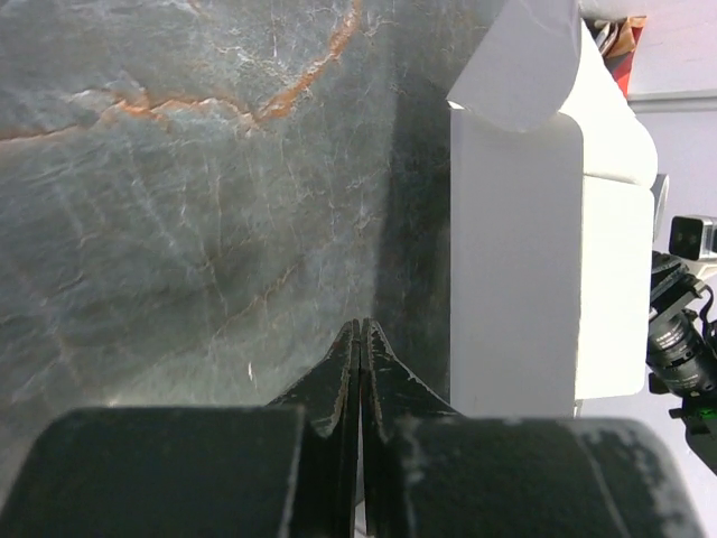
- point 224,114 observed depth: 14 cm.
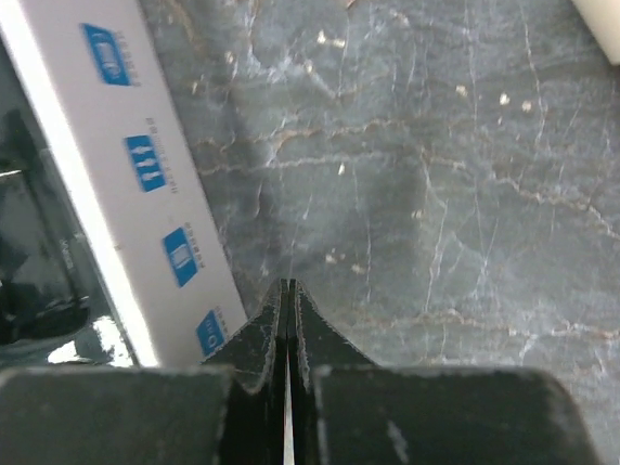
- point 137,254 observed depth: 11 cm.
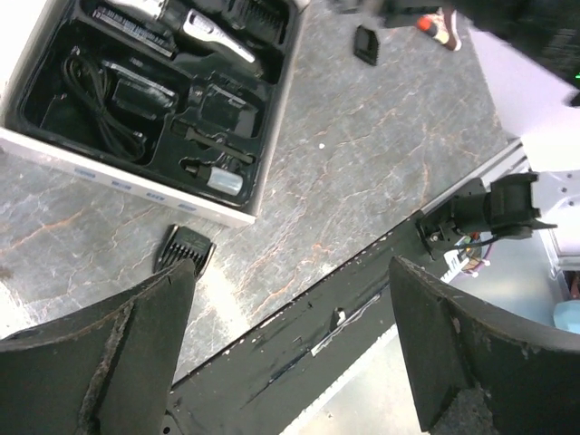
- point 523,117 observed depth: 72 cm.
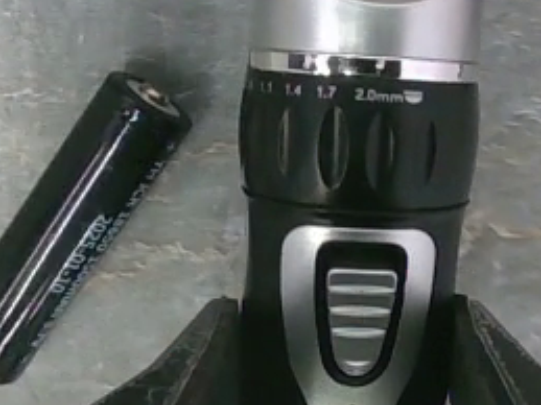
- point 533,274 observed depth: 18 cm.
